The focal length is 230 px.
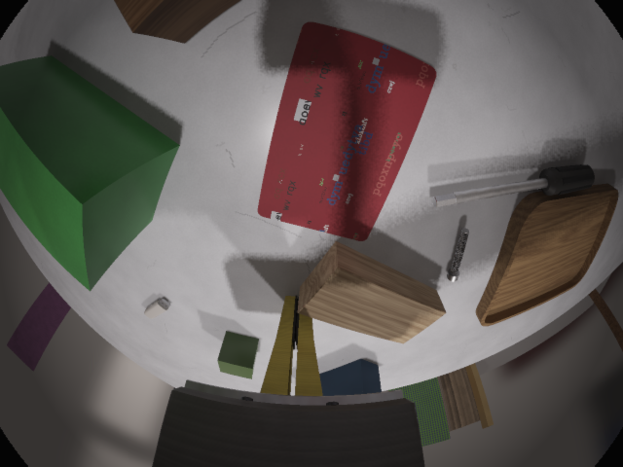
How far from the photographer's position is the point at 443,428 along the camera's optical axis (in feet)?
3.069

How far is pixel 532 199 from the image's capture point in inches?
3.32

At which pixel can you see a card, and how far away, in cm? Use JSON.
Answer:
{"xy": [342, 130], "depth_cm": 8.1}

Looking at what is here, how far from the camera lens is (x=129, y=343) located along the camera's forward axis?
0.751 ft

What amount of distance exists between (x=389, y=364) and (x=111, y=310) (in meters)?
0.311

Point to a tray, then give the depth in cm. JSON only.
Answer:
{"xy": [546, 250], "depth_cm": 10.7}

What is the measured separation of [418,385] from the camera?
4.218ft

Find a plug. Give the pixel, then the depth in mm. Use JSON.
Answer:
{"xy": [157, 308], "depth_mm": 148}

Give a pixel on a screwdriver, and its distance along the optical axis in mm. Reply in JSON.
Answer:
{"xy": [547, 181], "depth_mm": 73}

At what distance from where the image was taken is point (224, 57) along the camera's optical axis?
0.065 m

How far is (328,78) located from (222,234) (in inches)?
3.47

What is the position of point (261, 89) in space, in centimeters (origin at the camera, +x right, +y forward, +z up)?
(-1.9, 7.3, 5.4)

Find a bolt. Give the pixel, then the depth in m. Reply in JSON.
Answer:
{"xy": [459, 250], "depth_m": 0.105}

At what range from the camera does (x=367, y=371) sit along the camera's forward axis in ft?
0.586

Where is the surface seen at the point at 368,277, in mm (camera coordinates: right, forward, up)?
(26, 101, -20)

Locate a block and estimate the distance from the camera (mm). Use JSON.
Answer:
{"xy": [368, 297], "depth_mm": 105}

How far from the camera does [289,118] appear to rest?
0.079 meters

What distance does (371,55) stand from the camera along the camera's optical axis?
2.50 inches
